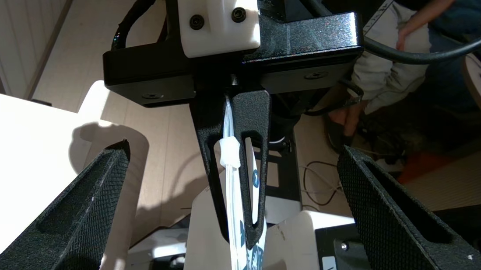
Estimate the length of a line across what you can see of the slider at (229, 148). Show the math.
Real size ~ 1.4 cm
Opposite edges: (229, 136), (230, 166)
Size in pixels = sqrt((230 - 229)**2 + (166 - 136)**2) = 30 px
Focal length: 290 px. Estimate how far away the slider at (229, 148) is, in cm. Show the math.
Depth = focal length * real size / size in pixels = 290 * 1.4 / 30 = 13.5 cm
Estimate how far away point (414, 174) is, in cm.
164.8
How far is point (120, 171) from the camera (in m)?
0.11
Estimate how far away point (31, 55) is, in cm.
105.2
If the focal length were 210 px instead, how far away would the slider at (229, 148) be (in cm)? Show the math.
Depth = focal length * real size / size in pixels = 210 * 1.4 / 30 = 9.8 cm
